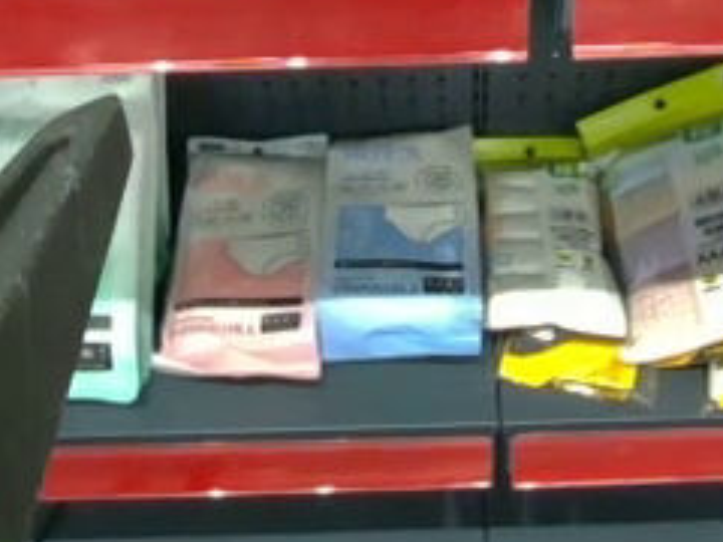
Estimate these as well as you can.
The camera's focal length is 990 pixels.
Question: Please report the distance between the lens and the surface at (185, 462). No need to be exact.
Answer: 72 cm

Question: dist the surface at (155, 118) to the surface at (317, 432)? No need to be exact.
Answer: 25 cm

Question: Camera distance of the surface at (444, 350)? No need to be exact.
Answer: 71 cm

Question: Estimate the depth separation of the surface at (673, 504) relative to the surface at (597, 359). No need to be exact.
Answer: 33 cm

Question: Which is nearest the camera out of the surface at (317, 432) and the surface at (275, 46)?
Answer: the surface at (275, 46)

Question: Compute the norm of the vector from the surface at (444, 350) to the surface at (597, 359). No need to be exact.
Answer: 11 cm

